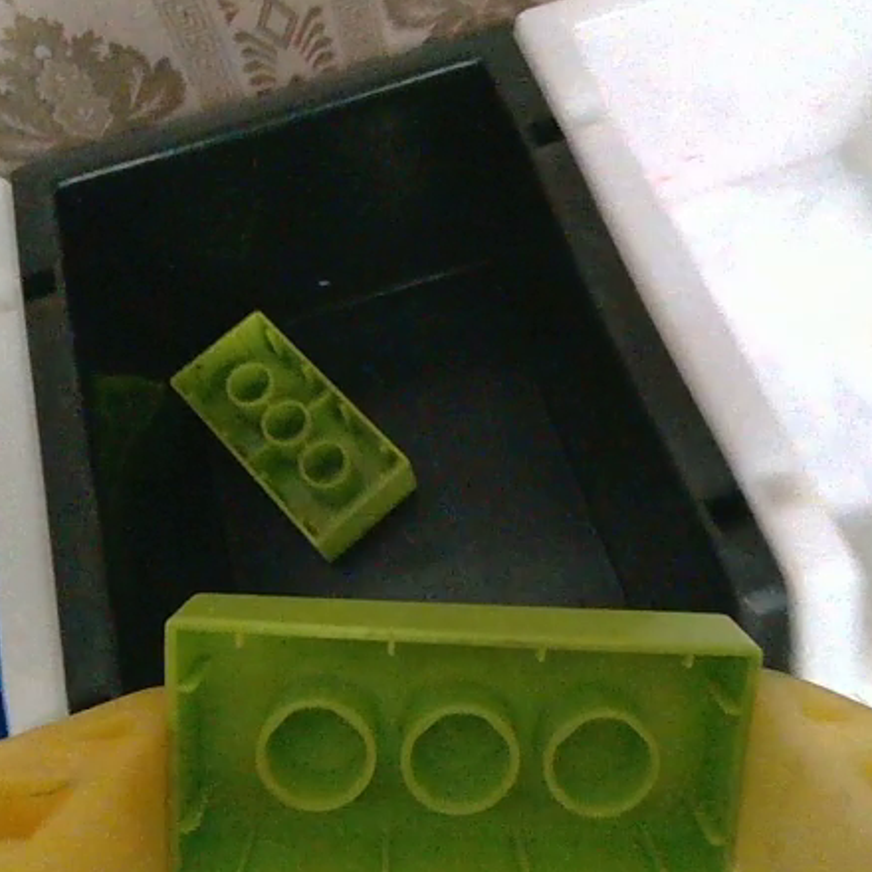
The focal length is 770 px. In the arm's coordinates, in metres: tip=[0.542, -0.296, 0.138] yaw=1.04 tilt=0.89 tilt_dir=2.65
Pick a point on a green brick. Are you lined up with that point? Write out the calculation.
Green brick: at (373, 748)
Going straight down, the gripper lands at: (459, 723)
Offset right in the picture: about -0.009 m
Offset up in the picture: about -0.003 m
Picture right, in the arm's axes = (cos(yaw), sin(yaw)) = (cos(1.04), sin(1.04)) = (0.506, 0.862)
Picture up, in the arm's axes = (-sin(yaw), cos(yaw)) = (-0.862, 0.506)
Move = offset right * picture right + offset up * picture up = -0.009 * (0.506, 0.862) + (-0.003) * (-0.862, 0.506) = (-0.002, -0.009) m
New position = tip + move = (0.542, -0.296) + (-0.002, -0.009) = (0.540, -0.305) m
Length of the move = sqrt((-0.002)^2 + (-0.009)^2) = 0.009 m
Lined up (within 0.02 m)? 0.009 < 0.02, so yes
